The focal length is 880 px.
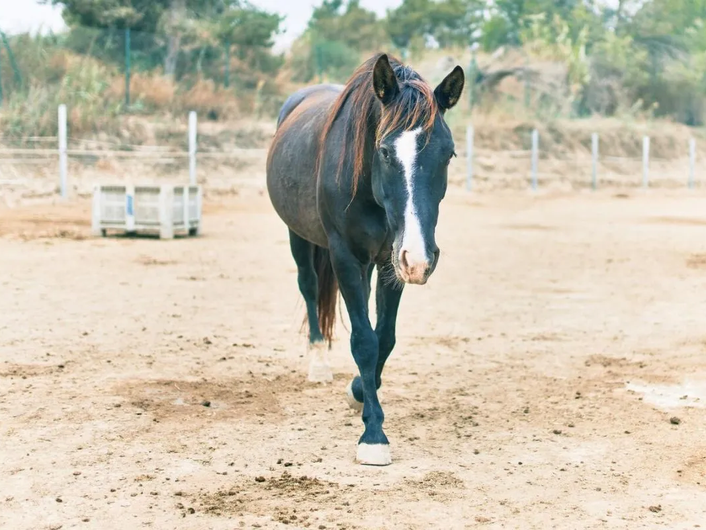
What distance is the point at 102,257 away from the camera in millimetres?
10770

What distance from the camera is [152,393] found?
16.6 feet

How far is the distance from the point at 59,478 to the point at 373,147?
2.01 meters

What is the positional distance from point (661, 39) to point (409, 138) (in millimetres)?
42749

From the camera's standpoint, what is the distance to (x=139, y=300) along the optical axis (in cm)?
808

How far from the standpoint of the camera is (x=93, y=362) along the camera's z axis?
575 centimetres

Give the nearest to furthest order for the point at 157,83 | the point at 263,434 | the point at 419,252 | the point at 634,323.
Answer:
the point at 419,252, the point at 263,434, the point at 634,323, the point at 157,83

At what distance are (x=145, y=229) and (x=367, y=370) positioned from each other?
9052mm

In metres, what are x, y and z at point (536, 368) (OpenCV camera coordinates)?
(1.22, 0.69, 5.84)

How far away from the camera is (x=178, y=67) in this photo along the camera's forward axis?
27.3 m

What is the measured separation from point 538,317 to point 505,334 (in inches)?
31.4

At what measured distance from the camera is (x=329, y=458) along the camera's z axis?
404cm

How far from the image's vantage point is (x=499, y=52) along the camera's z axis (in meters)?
36.7

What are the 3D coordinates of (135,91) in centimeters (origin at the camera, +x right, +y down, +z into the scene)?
(-598, -477, 2416)

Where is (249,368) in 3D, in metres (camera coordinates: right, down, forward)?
(-0.68, 0.68, 5.77)

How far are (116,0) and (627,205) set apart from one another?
50.2 feet

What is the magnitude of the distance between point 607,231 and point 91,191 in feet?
36.0

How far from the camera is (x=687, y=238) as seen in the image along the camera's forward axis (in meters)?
14.0

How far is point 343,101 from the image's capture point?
464 cm

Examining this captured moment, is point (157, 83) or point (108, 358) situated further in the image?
point (157, 83)

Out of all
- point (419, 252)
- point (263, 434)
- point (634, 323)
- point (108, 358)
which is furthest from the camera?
point (634, 323)

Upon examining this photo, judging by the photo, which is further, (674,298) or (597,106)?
(597,106)

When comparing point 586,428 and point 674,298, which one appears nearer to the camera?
point 586,428
